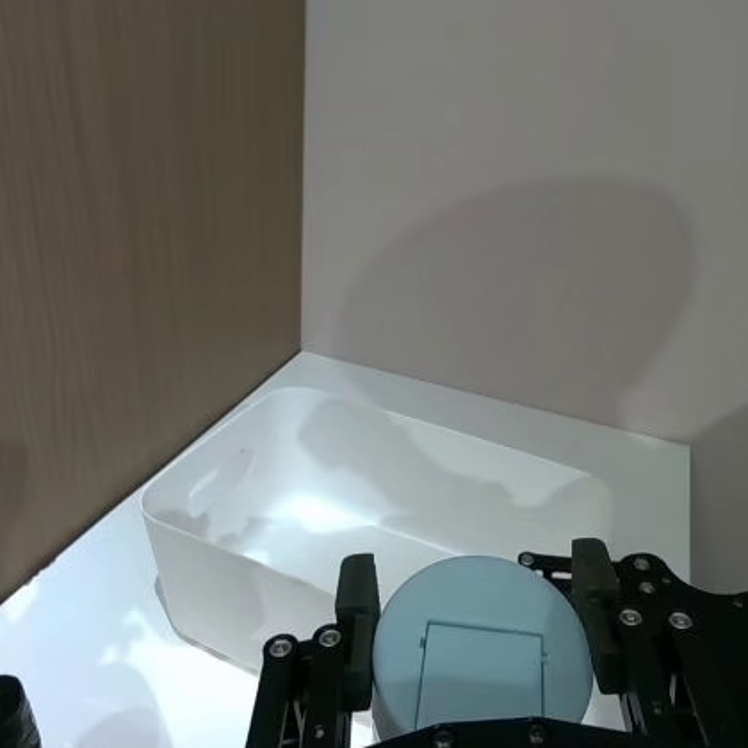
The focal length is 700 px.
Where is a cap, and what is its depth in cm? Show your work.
Position in the image: (479, 650)
Edge pixels: (372, 652), (583, 633)
Apparent span = √((583 − 372)² + (652 − 633)²) = 212 px
Real span ≈ 5.0 cm
Depth = focal length × real span ÷ apparent span = 700 × 5.0 ÷ 212 = 16.5 cm
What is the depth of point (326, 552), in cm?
59.7
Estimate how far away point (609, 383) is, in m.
0.787
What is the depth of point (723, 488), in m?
0.796
